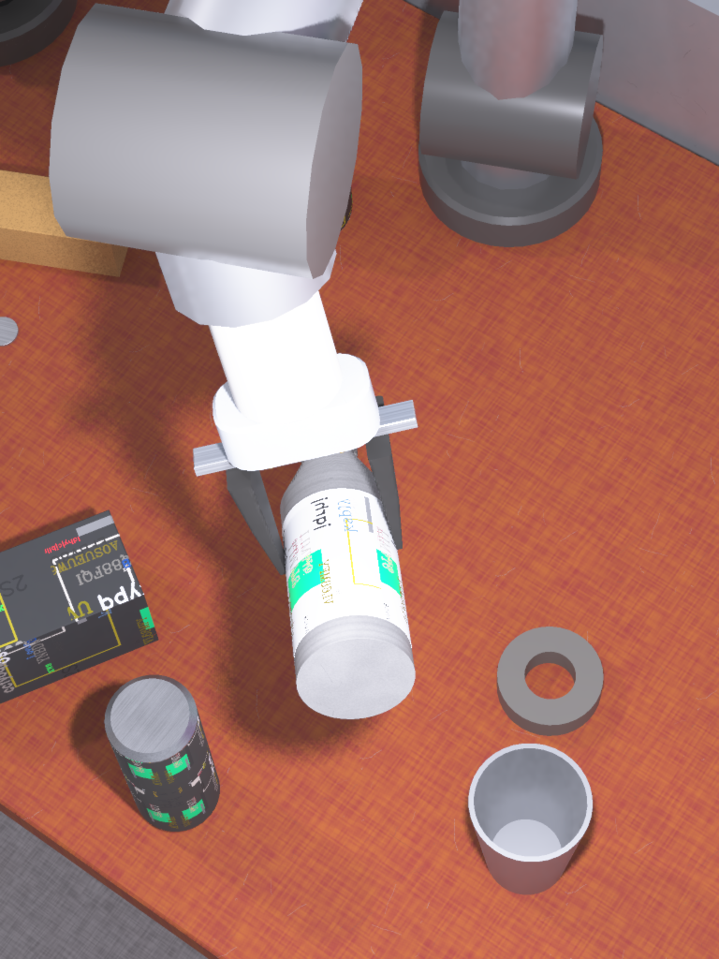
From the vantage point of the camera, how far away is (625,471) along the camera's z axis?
4.664 feet

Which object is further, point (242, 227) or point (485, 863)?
point (485, 863)

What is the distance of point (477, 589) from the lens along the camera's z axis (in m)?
1.387

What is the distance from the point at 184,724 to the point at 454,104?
46.4 centimetres

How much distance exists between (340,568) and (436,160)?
55.7cm

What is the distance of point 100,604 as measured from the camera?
1314 mm

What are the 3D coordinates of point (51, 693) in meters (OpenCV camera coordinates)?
(-0.196, 0.136, 1.367)

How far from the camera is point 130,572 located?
132.3cm

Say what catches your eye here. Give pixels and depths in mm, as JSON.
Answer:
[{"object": "bottle", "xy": [344, 591], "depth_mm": 1004}, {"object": "cup", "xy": [529, 815], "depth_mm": 1306}]

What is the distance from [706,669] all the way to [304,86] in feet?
2.063

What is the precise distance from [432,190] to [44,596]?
1.335ft

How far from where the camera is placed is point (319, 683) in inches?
39.36

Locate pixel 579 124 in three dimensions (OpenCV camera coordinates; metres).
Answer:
(0.143, -0.232, 1.402)

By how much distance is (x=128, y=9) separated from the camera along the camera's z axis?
87.6cm

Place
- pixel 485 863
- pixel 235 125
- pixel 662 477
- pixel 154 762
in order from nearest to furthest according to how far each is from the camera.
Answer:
pixel 235 125 < pixel 154 762 < pixel 485 863 < pixel 662 477

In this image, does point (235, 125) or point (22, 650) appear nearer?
point (235, 125)

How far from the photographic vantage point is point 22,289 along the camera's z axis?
1.508m

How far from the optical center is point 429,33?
1.596 metres
